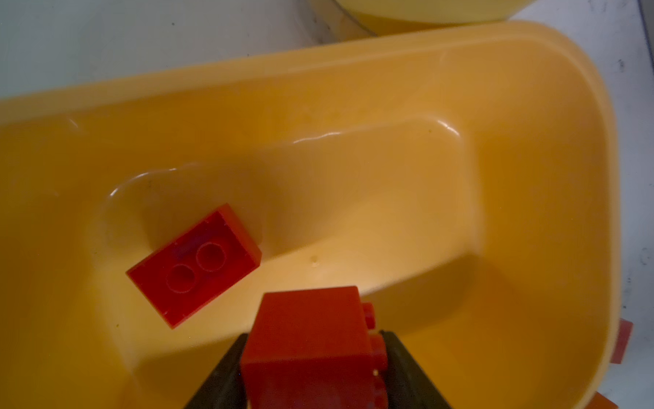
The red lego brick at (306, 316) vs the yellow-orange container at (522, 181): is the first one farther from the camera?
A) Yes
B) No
B
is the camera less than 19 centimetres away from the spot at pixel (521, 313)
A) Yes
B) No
A
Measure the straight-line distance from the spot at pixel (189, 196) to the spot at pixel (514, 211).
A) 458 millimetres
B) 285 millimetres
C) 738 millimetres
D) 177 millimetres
D
